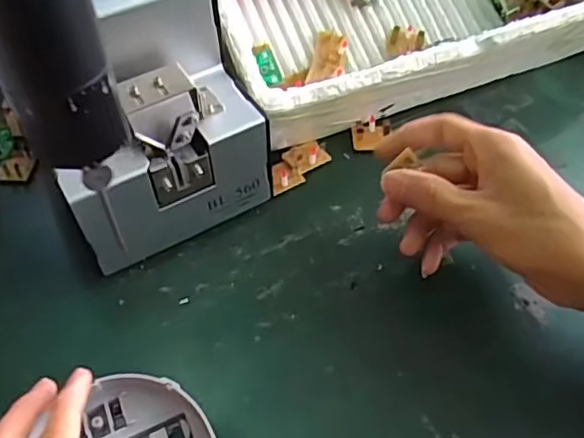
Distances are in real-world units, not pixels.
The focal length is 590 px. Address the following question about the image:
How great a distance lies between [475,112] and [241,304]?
244 millimetres

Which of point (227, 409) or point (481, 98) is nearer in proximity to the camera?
point (227, 409)

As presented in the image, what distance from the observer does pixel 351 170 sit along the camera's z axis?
1.413 ft

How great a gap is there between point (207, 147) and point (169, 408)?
145 mm

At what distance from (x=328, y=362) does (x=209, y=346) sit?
0.227 feet

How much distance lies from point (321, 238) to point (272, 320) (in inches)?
2.66

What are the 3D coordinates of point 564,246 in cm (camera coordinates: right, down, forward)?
(13.6, 1.4, 29.4)

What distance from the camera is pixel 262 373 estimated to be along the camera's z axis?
0.333 metres

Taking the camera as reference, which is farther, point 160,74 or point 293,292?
point 293,292

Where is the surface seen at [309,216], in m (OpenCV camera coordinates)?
(0.012, -0.002, 0.403)

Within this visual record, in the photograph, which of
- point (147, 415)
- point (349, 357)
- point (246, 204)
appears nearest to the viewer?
point (147, 415)

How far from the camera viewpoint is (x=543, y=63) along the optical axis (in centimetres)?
48.5

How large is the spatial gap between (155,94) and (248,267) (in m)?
0.122

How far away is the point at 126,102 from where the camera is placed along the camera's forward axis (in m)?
0.325

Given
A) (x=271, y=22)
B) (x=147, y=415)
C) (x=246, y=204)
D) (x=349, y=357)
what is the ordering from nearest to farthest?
(x=147, y=415) < (x=349, y=357) < (x=246, y=204) < (x=271, y=22)

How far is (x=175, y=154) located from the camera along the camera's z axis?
1.118 ft

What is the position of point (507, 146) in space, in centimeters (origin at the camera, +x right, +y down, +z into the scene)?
(11.6, -3.9, 31.8)

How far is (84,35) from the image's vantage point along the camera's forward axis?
18.1 cm

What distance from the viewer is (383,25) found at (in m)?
0.470

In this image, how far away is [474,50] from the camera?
1.330 ft

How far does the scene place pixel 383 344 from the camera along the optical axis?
0.346 m

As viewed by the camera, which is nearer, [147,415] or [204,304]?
[147,415]

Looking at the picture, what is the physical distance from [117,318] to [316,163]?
0.174 m
